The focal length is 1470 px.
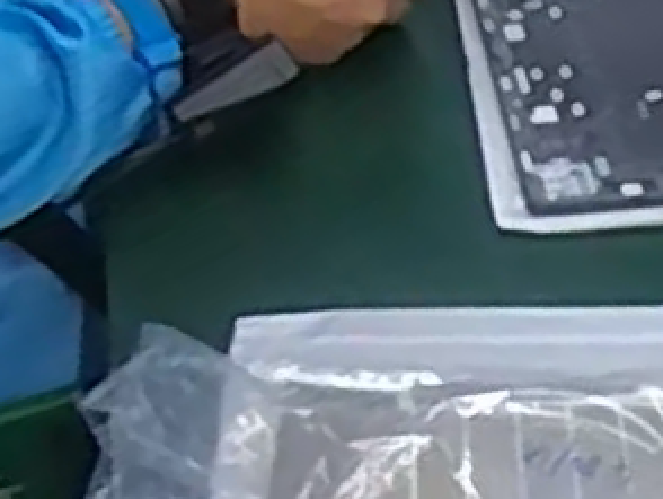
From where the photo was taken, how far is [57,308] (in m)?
0.911

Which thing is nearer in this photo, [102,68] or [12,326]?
[102,68]

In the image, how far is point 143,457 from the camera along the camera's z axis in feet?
2.040

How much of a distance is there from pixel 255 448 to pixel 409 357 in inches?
3.37

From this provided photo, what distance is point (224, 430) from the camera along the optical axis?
0.641 m

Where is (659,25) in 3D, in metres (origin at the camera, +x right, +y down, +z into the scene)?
(0.195, -0.132, 0.858)

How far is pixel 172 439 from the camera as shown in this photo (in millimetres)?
623

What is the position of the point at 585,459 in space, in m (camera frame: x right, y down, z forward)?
(0.102, 0.084, 0.595)

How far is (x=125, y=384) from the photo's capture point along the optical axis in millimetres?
629

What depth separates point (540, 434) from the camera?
0.603 m

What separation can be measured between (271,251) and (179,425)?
22.3cm

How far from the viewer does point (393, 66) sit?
816 mm

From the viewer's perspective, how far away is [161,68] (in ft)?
2.479

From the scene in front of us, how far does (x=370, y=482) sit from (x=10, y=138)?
0.266 m

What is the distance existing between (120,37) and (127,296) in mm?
167

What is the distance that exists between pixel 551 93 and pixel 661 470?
0.954ft

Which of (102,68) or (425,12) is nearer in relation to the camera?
(102,68)

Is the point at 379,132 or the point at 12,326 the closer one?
the point at 379,132

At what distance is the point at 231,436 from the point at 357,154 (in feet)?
0.694

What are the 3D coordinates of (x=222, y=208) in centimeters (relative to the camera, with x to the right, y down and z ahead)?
(-5.9, -2.2, 81.2)

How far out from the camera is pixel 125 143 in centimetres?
74.4
